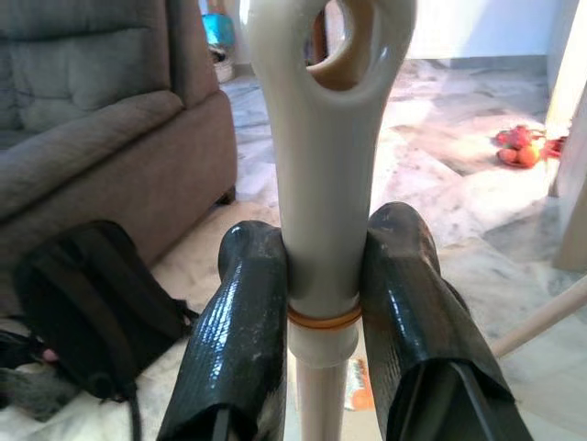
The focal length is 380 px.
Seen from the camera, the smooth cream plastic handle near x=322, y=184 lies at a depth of 3 inches.
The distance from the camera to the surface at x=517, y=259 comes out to 42 inches.
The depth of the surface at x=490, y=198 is 52 inches.
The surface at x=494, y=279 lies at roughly 40 inches from the camera.
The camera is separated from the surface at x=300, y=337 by 4 inches.
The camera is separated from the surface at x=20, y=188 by 32 inches.
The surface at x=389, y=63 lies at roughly 3 inches from the camera.
